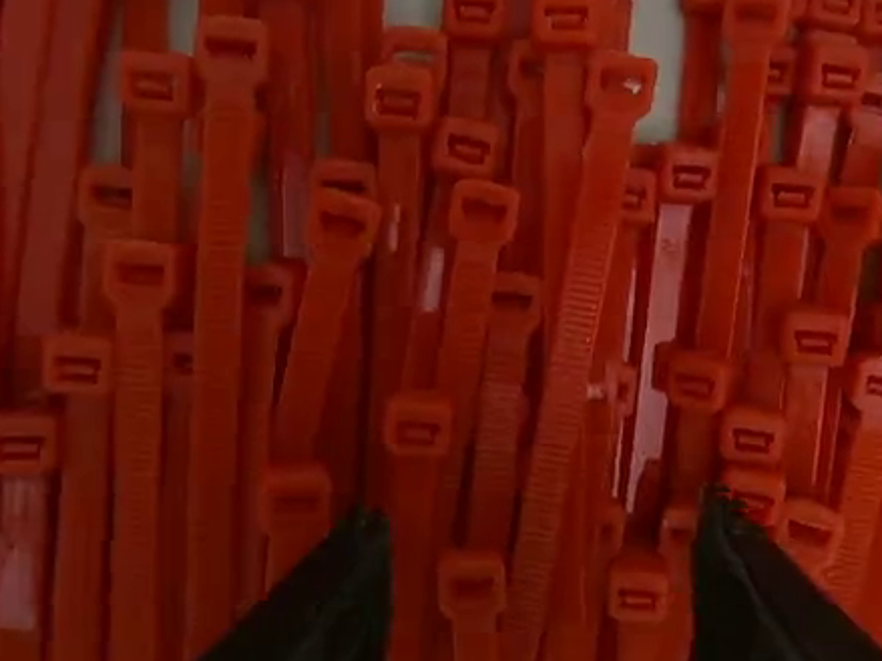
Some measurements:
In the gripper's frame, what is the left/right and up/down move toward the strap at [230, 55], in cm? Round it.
Move 4 cm to the left and 5 cm up.

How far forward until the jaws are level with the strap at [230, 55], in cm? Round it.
4 cm.

